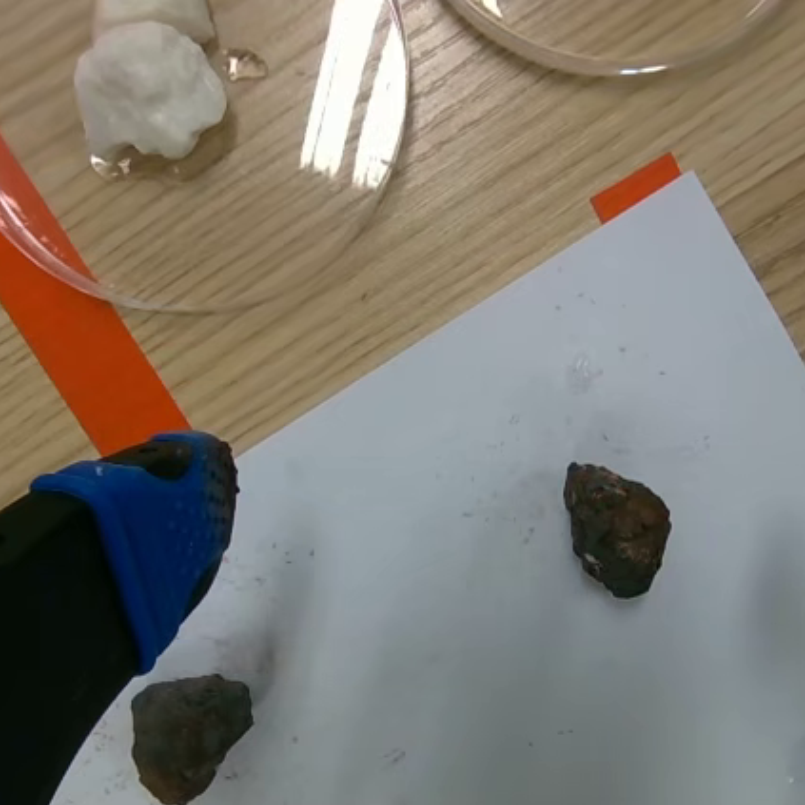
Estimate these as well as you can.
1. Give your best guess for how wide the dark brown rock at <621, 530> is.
About 0.7 inches.
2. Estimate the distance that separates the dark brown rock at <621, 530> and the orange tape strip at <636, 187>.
About 2.8 inches.
